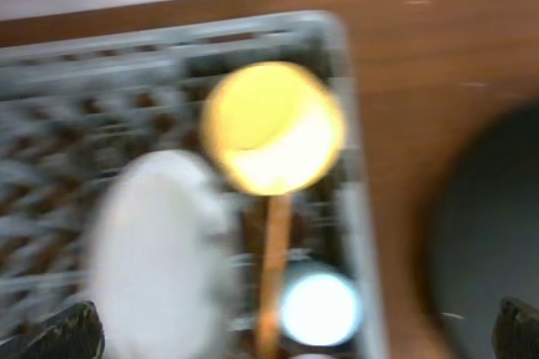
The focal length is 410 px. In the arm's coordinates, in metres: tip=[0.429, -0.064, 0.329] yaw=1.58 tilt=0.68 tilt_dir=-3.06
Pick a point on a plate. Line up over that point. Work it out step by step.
Plate: at (164, 271)
Spot straight below the gripper: (317, 285)
Offset right in the image ≈ -0.127 m
Offset up in the image ≈ 0.010 m
Image right, in the arm's axes = (cos(yaw), sin(yaw)) = (cos(1.58), sin(1.58)) = (-0.009, 1.000)
Image up, in the arm's axes = (-sin(yaw), cos(yaw)) = (-1.000, -0.009)
Move = offset right × image right + offset up × image up = -0.127 × (-0.009, 1.000) + 0.010 × (-1.000, -0.009) = (-0.009, -0.127) m
Target = tip + move = (0.429, -0.064) + (-0.009, -0.127) = (0.420, -0.191) m
Distance to move = √((-0.009)² + (-0.127)²) = 0.127 m
Lined up before the move (within 0.02 m)? 0.127 ≥ 0.02, so no
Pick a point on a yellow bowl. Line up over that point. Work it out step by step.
Yellow bowl: at (272, 130)
Spot straight below the gripper: (317, 285)
Offset right in the image ≈ -0.034 m
Offset up in the image ≈ 0.119 m
Image right, in the arm's axes = (cos(yaw), sin(yaw)) = (cos(1.58), sin(1.58)) = (-0.009, 1.000)
Image up, in the arm's axes = (-sin(yaw), cos(yaw)) = (-1.000, -0.009)
Move = offset right × image right + offset up × image up = -0.034 × (-0.009, 1.000) + 0.119 × (-1.000, -0.009) = (-0.119, -0.035) m
Target = tip + move = (0.429, -0.064) + (-0.119, -0.035) = (0.310, -0.099) m
Distance to move = √((-0.119)² + (-0.035)²) = 0.124 m
Lined up before the move (within 0.02 m)? 0.124 ≥ 0.02, so no
